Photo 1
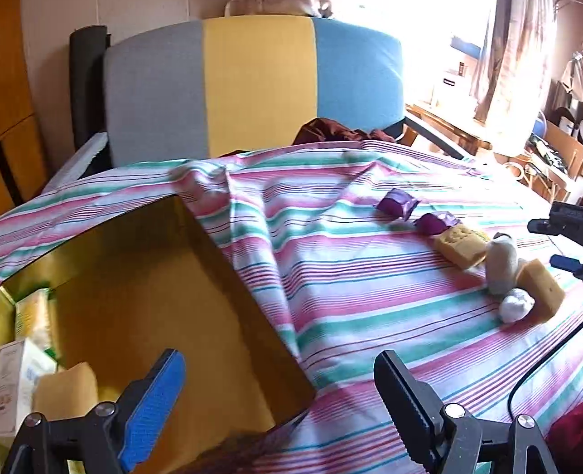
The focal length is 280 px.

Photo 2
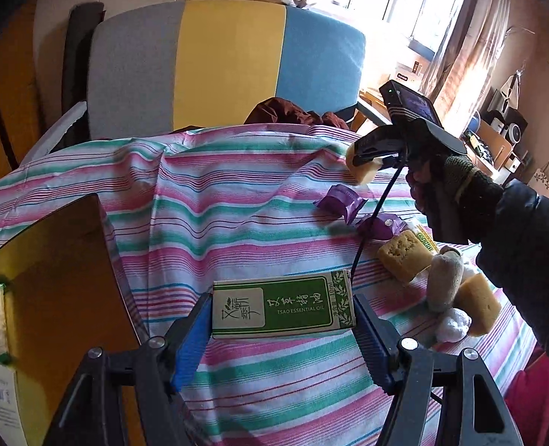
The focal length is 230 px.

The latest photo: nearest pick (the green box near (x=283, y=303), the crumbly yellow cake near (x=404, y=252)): green box
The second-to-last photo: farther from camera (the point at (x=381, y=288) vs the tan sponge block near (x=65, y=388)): point at (x=381, y=288)
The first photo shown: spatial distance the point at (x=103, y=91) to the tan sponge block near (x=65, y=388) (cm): 103
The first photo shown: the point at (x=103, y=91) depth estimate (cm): 74
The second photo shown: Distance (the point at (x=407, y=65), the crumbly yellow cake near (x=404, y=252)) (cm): 116
